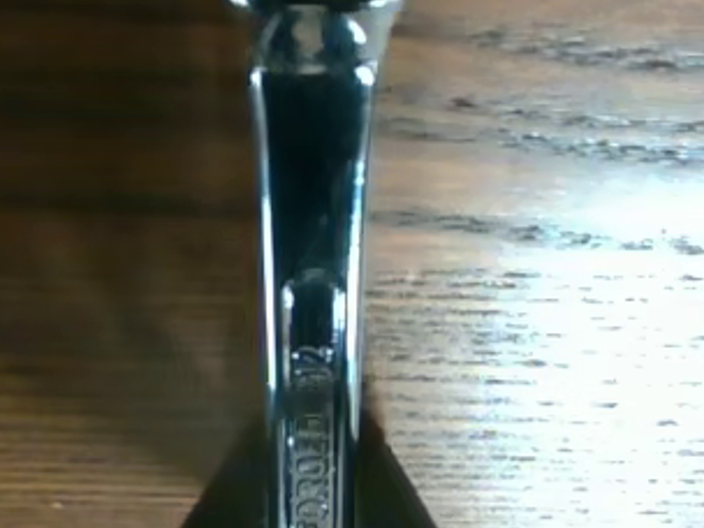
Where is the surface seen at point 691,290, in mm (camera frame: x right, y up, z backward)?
(39, -3, -88)

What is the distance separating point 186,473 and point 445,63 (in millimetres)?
63

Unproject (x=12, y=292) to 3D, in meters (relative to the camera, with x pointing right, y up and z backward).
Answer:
(-0.039, -0.003, -0.084)

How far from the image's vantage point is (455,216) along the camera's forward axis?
81 millimetres

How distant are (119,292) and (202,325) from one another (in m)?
0.01

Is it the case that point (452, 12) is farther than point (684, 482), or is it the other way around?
point (684, 482)

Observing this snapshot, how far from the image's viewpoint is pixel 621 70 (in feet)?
0.24

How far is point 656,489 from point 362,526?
0.171ft

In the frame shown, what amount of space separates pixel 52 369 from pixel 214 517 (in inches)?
1.21

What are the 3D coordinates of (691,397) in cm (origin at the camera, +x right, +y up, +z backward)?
(4.2, -1.6, -9.7)

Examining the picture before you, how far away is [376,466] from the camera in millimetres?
86

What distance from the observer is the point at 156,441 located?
9.7cm

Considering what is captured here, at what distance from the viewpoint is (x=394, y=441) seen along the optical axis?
9.9cm

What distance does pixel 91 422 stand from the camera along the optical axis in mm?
95

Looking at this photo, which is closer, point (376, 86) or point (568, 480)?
point (376, 86)

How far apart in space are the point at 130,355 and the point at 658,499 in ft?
0.24

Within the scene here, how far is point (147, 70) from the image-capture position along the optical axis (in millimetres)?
71

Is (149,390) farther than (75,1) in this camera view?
Yes

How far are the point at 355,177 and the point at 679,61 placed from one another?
34 millimetres

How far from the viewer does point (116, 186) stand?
7.7 centimetres

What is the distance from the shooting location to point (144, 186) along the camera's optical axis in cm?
7.8
